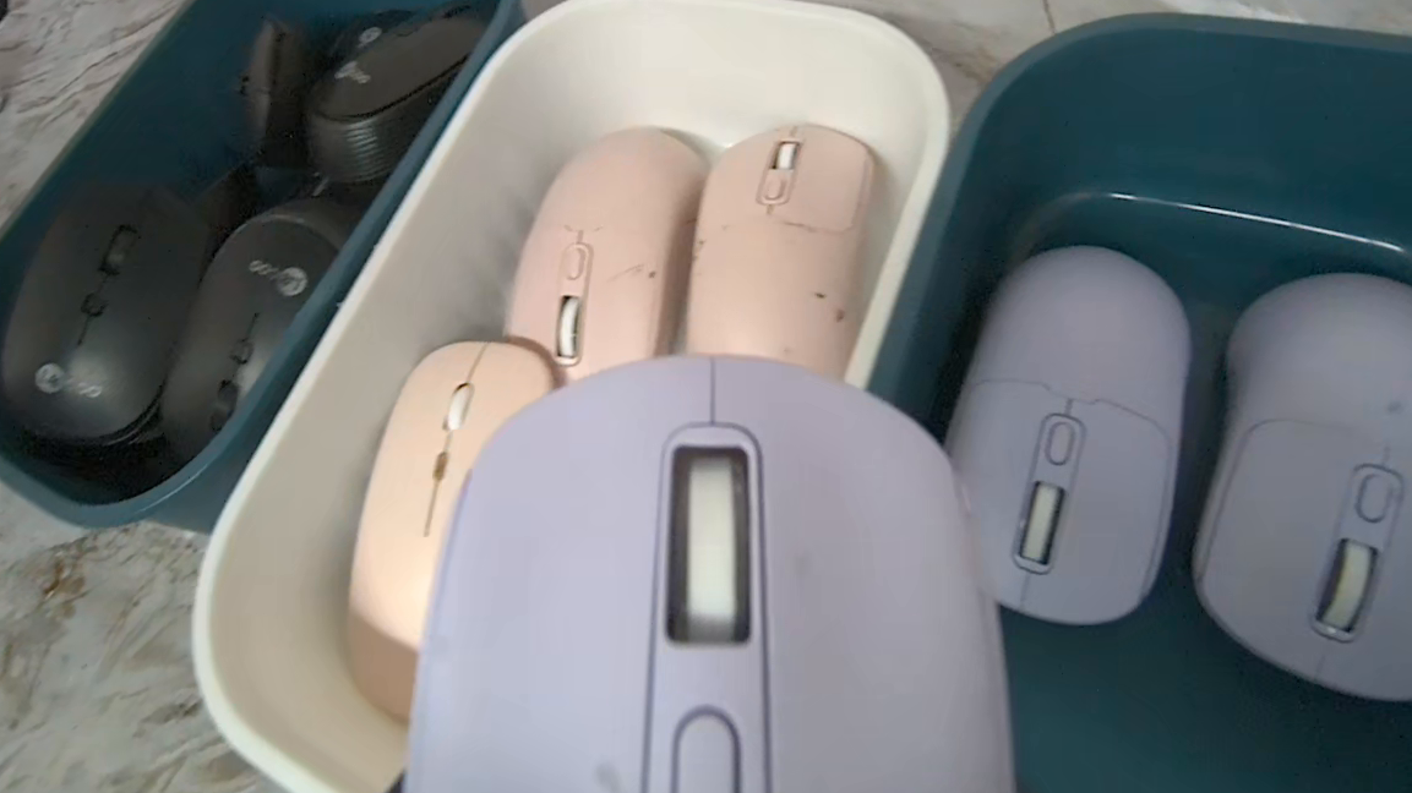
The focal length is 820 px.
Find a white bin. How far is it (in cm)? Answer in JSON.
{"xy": [706, 64], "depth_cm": 29.7}
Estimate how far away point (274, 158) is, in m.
0.318
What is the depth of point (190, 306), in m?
0.291
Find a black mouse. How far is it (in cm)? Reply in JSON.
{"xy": [126, 247], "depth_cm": 28.7}
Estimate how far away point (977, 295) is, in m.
0.256
